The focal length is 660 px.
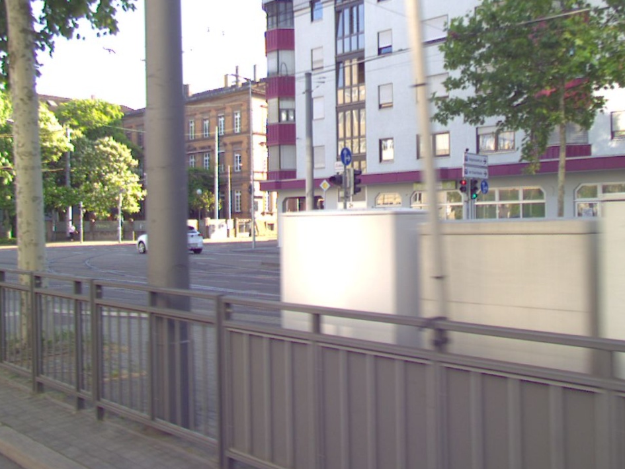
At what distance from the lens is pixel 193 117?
76.9 meters

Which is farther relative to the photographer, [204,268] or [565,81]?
[204,268]

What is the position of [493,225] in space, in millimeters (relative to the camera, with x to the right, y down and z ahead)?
(8350, -394, 30302)

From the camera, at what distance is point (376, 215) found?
34.7m

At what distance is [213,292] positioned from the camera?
17.3 meters

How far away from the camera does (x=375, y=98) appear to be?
34.7m

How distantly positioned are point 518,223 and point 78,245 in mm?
44119

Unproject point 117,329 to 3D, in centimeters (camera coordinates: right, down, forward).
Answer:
(-309, 145, 1056)

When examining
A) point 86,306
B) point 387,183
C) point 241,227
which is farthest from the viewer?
point 241,227

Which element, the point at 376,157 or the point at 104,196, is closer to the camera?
the point at 376,157

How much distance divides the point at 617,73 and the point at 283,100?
1024 inches

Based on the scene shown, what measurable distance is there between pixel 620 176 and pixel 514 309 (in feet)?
82.9

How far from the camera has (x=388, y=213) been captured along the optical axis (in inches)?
1360

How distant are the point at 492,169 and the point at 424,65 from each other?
94.3 feet

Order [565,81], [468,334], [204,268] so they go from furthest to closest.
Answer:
[204,268] > [565,81] > [468,334]

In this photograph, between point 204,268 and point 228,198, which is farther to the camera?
point 228,198

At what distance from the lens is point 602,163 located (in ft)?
87.6

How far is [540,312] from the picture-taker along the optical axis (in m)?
2.60

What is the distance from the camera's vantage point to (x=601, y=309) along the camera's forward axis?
7.88 ft

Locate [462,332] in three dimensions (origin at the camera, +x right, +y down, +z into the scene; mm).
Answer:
(2239, 1419, 9862)

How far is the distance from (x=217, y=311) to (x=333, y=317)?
2.66m

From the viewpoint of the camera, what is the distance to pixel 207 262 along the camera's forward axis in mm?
32593

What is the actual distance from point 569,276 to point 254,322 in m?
9.50
